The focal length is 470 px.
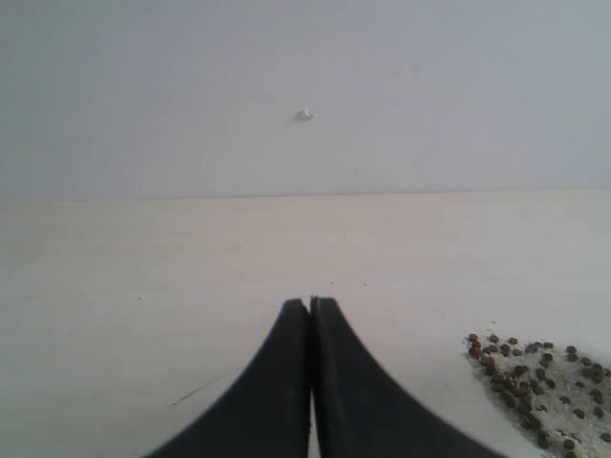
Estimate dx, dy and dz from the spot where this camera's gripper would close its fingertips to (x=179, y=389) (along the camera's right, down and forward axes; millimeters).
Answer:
(-101, 113, 258)

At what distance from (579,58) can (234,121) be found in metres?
0.504

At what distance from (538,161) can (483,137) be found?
117mm

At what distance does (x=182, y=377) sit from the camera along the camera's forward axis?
0.389 meters

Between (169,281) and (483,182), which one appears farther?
(483,182)

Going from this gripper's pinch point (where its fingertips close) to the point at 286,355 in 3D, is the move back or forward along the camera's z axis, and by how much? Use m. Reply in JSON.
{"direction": "back", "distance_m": 0.032}

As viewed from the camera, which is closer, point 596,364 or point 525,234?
point 596,364

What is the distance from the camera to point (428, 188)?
0.754 m

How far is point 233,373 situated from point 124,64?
0.396m

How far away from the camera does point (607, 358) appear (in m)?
0.443

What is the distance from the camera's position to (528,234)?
0.650 meters

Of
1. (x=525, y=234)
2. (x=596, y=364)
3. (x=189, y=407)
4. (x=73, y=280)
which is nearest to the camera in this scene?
(x=189, y=407)

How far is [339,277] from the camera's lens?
530 mm

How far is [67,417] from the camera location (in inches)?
13.73

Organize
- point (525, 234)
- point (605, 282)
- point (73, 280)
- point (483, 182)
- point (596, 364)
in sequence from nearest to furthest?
point (596, 364) → point (73, 280) → point (605, 282) → point (525, 234) → point (483, 182)

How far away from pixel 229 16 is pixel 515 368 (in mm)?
488

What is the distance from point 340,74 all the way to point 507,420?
447mm

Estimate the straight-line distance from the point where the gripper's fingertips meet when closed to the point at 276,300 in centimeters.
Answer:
37.3

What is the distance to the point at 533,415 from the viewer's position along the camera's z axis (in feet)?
1.232

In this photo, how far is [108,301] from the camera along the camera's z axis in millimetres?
467

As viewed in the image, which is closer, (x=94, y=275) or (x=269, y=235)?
(x=94, y=275)

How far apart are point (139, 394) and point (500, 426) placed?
0.281 metres

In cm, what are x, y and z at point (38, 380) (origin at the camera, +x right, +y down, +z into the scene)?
(-21.1, 13.7, 37.7)

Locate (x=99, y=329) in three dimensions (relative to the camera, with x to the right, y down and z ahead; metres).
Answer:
(-0.186, 0.111, 0.432)

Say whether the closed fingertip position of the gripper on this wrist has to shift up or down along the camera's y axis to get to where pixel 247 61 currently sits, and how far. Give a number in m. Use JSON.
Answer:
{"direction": "up", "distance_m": 0.219}

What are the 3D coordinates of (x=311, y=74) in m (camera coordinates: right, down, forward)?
(0.011, -0.177, 0.626)

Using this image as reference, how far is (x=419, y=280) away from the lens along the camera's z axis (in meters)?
0.536
